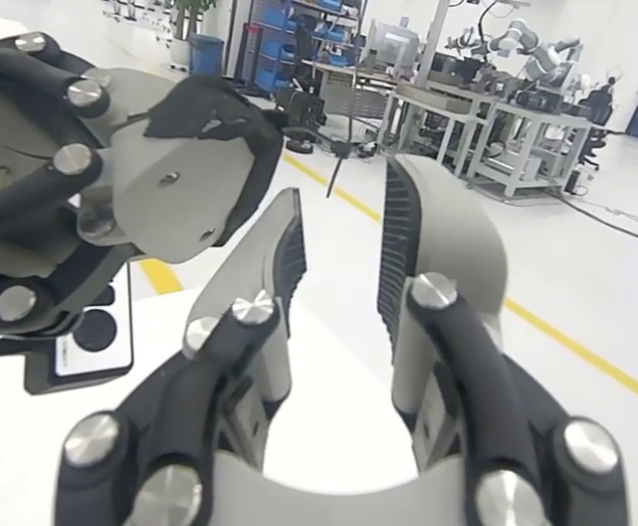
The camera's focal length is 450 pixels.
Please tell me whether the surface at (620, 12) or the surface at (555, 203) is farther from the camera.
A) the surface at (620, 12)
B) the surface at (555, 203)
A) the surface at (620, 12)
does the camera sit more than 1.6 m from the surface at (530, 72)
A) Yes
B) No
A) Yes
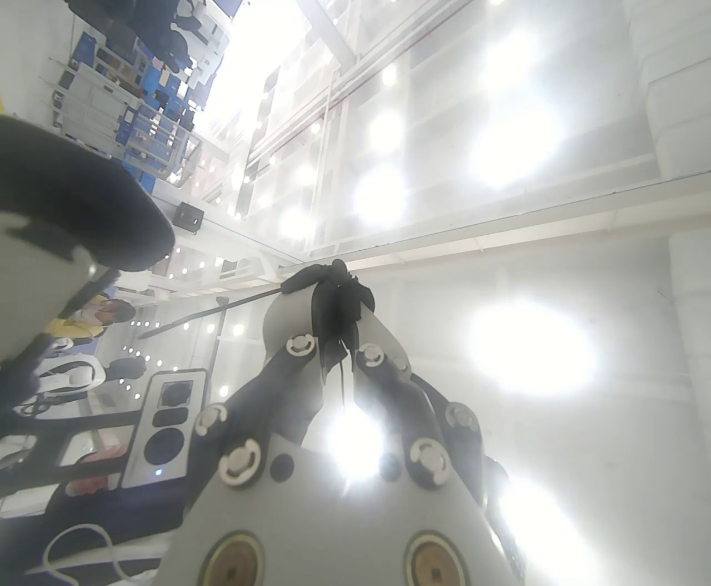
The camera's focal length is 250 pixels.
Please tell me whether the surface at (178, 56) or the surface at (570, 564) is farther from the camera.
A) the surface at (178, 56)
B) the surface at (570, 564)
B) the surface at (570, 564)
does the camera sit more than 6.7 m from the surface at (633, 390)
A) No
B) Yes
A) No
